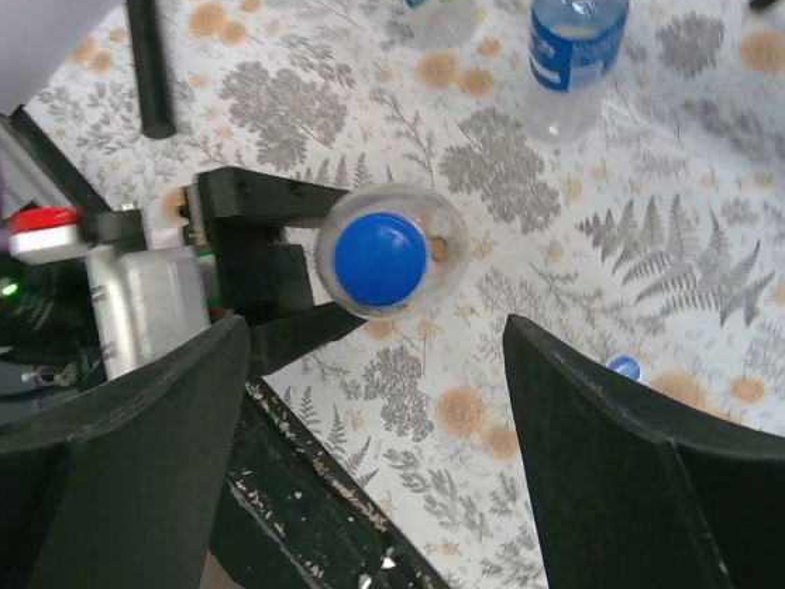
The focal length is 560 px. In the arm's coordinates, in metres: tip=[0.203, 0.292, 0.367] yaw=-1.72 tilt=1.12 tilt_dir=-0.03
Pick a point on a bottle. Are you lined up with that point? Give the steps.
Bottle: pixel (579, 7)
Where the gripper would land if lowered straight down: (477, 372)
Gap right in the picture ≈ 0.085 m
Gap up in the picture ≈ 0.216 m
Picture right, in the arm's axes = (cos(yaw), sin(yaw)) = (cos(-1.72), sin(-1.72)) = (-0.149, -0.989)
Picture up, in the arm's axes = (-sin(yaw), cos(yaw)) = (0.989, -0.149)
Move = gap right * picture right + gap up * picture up = 0.085 * (-0.149, -0.989) + 0.216 * (0.989, -0.149) = (0.201, -0.116) m
New position = tip + move = (0.203, 0.292) + (0.201, -0.116) = (0.404, 0.176) m
Length of the move = sqrt(0.201^2 + (-0.116)^2) = 0.232 m
Lined up (within 0.02 m)? 0.232 >= 0.02, so no
